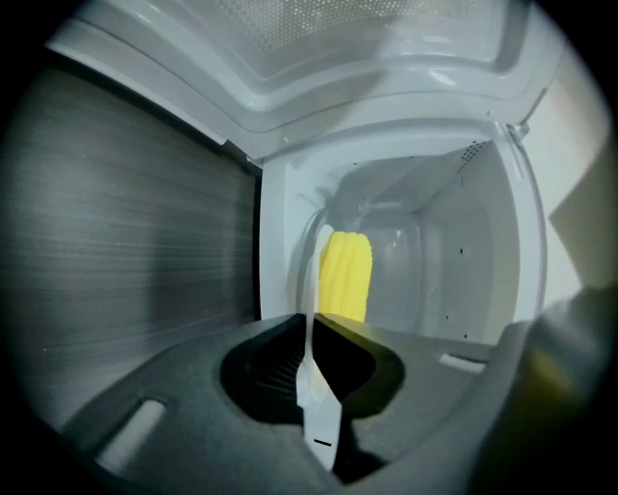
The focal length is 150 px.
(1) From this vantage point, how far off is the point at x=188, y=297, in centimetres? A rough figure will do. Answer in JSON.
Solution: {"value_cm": 8}
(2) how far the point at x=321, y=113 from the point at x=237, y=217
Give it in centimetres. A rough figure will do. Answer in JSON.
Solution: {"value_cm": 10}
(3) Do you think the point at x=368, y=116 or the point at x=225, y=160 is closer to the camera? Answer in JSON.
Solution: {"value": "point at x=368, y=116"}
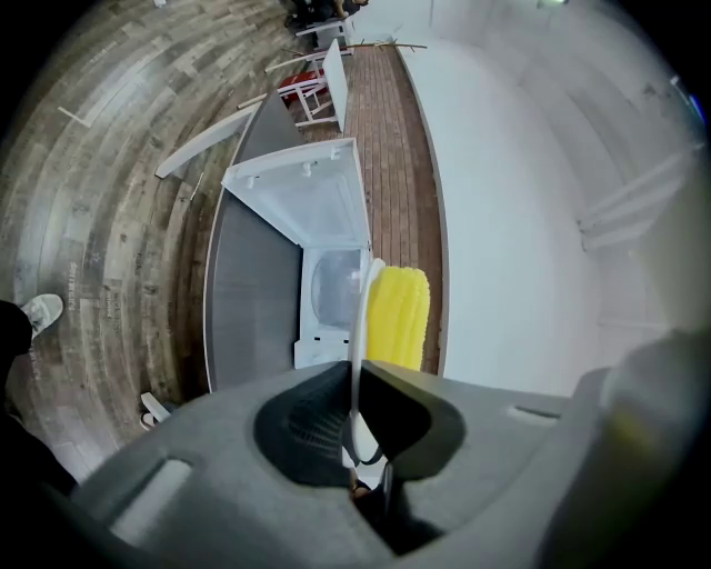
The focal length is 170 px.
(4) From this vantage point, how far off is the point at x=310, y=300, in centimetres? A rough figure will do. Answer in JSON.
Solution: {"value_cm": 57}
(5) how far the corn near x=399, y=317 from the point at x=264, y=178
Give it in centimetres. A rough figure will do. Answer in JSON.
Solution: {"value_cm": 29}
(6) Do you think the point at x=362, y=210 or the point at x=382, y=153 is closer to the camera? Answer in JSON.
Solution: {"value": "point at x=362, y=210"}
